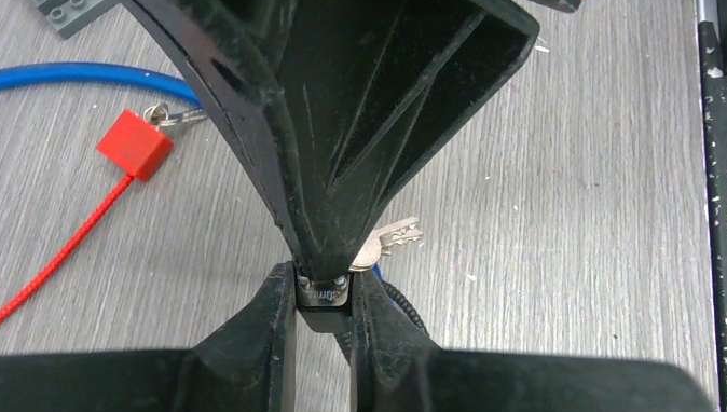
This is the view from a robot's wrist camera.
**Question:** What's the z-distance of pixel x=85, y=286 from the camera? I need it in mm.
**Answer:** about 257 millimeters

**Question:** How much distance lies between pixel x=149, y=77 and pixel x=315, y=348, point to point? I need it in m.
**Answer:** about 0.200 meters

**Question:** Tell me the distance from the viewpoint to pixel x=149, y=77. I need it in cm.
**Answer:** about 29.2 centimeters

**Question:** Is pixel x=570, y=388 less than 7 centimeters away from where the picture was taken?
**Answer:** yep

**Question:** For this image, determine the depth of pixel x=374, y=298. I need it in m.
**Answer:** about 0.113 meters

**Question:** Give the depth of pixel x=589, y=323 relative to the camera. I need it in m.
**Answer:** about 0.257 meters

